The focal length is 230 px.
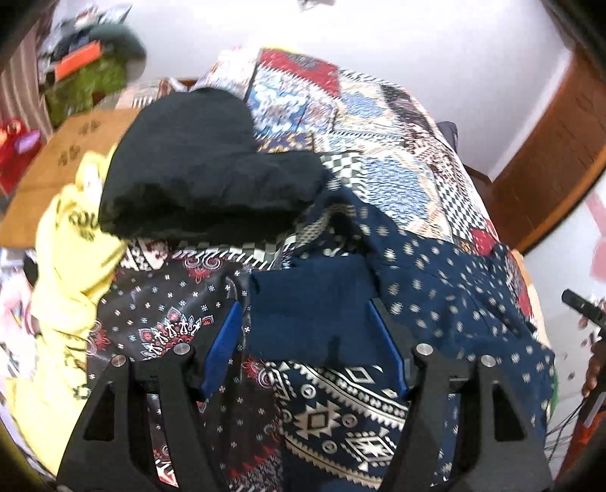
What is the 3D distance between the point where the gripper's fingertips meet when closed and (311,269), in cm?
7.6

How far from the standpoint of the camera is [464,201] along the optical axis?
42.9 centimetres

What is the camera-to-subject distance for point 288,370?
17.1 centimetres

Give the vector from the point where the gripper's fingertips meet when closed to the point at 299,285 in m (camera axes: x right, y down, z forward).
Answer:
(-0.003, -0.001, 0.057)

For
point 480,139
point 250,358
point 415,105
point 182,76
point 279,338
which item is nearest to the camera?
point 279,338

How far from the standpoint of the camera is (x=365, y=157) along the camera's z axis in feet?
1.158

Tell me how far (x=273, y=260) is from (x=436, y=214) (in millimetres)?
277

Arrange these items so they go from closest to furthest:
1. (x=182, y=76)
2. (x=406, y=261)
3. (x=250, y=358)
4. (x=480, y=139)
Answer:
(x=250, y=358) → (x=406, y=261) → (x=182, y=76) → (x=480, y=139)

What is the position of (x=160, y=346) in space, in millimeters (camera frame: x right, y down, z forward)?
(-137, 98, 177)

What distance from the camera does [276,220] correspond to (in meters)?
0.262

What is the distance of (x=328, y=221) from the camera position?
22.3 centimetres

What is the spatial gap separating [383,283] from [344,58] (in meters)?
1.404

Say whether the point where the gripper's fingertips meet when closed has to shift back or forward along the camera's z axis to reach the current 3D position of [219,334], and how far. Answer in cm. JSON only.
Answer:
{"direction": "back", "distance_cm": 4.7}

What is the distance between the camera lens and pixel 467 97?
1.109 m

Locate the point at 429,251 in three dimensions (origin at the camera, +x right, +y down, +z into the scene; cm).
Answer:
(15.4, 0.9, 25.3)

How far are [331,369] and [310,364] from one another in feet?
0.061

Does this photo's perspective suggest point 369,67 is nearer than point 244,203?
No

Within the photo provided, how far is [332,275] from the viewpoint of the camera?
0.686ft

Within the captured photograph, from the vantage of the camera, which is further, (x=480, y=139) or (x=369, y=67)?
(x=480, y=139)

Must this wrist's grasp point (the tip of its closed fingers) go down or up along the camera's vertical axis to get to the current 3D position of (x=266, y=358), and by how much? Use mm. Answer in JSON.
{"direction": "down", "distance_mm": 57}

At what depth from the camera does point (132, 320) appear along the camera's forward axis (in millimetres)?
176

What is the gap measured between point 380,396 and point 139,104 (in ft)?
3.379

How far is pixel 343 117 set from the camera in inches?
20.32

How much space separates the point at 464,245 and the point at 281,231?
323 mm

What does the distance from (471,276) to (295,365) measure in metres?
0.256

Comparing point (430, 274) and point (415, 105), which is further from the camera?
point (415, 105)

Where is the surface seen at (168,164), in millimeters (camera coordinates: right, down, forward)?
(-130, -77, 187)
